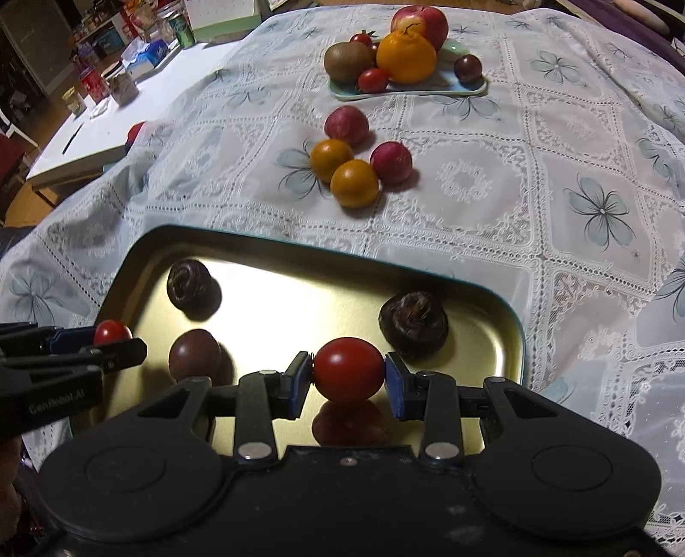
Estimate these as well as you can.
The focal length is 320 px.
**Please determine whether pixel x=239, y=172 is closer to the camera than pixel x=337, y=321.**
No.

**Looking at this photo, would you say pixel x=452, y=218 is nearer to the camera than pixel x=489, y=333?**
No.

**Tell me if pixel x=410, y=250 is nearer to the camera than 10 cm.**
No.

**Give me the range from the camera to pixel x=566, y=241.**
About 21.2 cm from the camera.

**Estimate depth: pixel x=279, y=17.**
I'd say 57.1 cm.

